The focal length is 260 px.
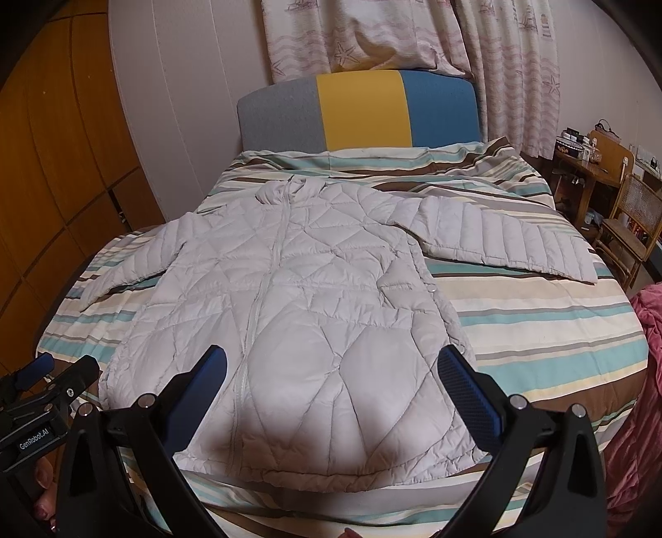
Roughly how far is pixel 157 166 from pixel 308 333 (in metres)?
1.788

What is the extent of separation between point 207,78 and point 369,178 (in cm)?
114.9

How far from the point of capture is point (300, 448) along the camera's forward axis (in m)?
0.196

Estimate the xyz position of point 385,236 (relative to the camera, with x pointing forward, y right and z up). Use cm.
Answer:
(44.3, 9.7, 7.1)

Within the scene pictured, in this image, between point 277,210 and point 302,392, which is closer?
point 302,392

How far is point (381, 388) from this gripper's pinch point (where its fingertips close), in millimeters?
143

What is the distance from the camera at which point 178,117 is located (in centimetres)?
113.9

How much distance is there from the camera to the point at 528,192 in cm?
67.5

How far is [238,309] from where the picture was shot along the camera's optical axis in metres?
0.327

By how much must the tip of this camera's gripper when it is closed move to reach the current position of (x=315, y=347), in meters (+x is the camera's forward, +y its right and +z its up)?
(0.152, -0.018, -0.043)

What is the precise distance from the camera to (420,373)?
253 mm

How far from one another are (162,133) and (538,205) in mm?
1936

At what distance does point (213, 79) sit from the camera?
3.295ft

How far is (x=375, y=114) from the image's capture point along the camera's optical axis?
933 millimetres

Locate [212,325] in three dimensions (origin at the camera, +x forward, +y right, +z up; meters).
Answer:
(0.307, -0.155, -0.064)

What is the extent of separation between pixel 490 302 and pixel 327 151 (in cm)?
92.8

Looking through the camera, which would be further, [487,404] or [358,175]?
[358,175]

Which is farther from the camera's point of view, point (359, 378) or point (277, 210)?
point (277, 210)

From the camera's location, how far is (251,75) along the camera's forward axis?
101.1 centimetres

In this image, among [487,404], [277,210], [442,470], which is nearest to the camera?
[487,404]

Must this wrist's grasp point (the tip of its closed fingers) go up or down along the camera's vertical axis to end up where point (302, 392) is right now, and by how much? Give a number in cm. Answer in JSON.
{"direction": "down", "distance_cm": 8.0}

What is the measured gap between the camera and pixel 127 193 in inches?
47.64

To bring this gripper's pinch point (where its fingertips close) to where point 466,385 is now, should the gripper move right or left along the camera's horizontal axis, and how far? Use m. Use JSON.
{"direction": "right", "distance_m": 0.049}

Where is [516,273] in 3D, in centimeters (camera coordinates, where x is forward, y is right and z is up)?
(36.4, 32.5, 0.5)

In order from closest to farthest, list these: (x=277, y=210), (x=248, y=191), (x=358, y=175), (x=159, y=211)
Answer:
(x=277, y=210) → (x=248, y=191) → (x=358, y=175) → (x=159, y=211)

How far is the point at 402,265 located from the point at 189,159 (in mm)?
1580

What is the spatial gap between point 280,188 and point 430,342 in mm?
470
